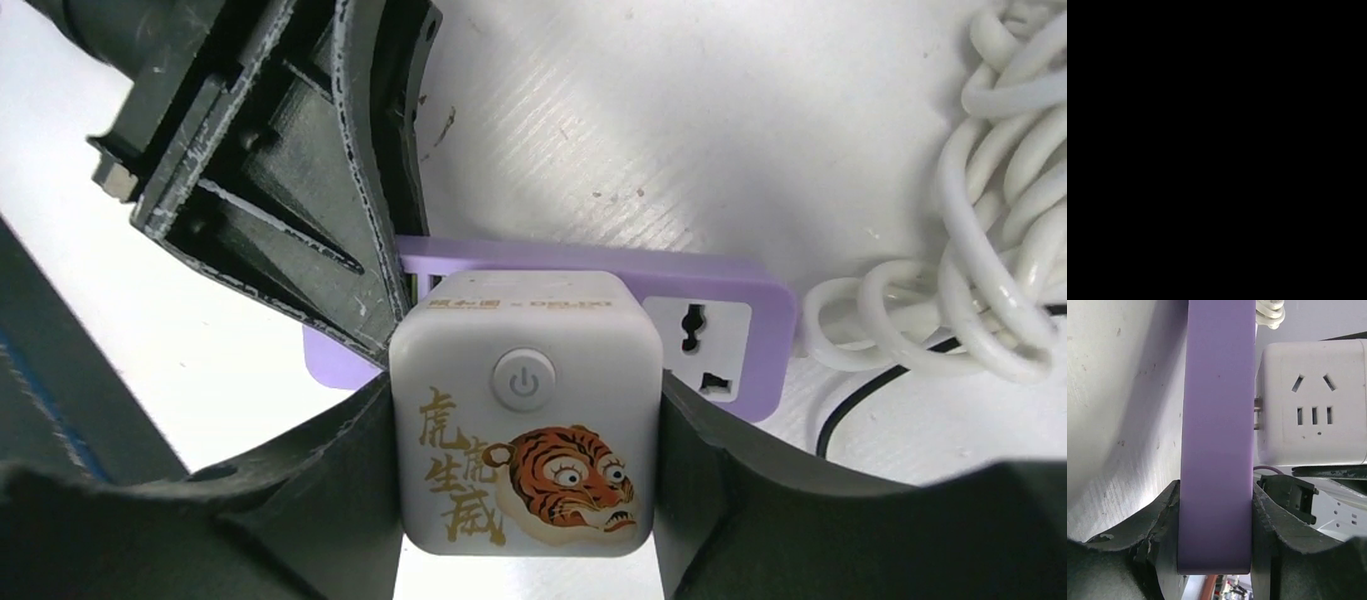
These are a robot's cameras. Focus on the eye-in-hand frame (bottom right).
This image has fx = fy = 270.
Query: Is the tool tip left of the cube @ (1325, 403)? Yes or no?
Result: Yes.
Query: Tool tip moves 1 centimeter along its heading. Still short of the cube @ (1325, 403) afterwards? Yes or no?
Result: Yes.
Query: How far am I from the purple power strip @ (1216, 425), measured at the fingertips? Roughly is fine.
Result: Approximately 0.04 meters.
